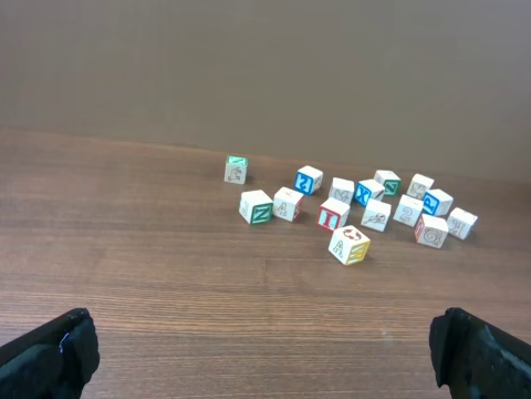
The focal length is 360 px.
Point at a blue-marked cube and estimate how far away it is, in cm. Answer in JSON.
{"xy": [368, 190], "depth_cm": 51.1}
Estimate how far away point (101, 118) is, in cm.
56.8
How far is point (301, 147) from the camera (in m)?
0.633
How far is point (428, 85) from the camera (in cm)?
60.2
